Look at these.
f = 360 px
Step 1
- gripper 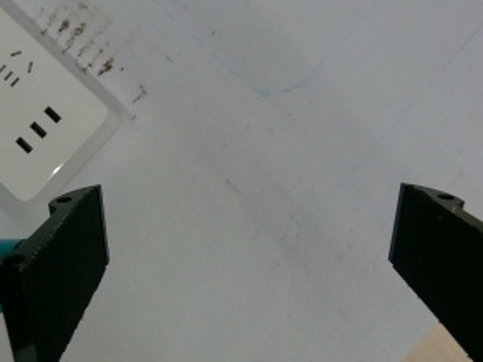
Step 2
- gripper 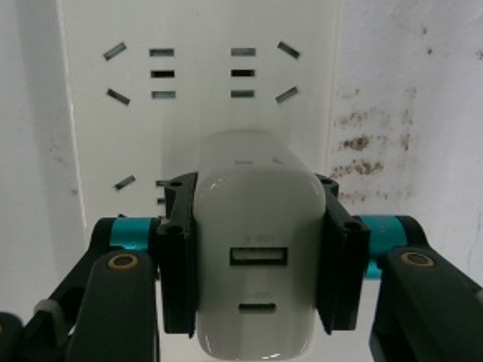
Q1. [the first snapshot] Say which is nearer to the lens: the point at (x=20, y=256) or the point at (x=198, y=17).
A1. The point at (x=20, y=256).

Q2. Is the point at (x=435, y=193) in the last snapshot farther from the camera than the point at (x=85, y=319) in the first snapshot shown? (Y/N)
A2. N.

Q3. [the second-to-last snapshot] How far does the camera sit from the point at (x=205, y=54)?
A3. 26.7 centimeters.

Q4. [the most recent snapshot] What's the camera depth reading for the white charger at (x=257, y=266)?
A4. 8.5 centimeters.

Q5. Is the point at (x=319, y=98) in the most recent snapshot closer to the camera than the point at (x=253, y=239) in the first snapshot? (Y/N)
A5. Y.

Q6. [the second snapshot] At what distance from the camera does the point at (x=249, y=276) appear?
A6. 8.6 centimeters.

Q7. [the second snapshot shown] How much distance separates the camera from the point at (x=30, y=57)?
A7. 12.7 centimeters.

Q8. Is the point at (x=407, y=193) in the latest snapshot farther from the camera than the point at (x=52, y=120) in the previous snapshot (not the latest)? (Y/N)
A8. N.

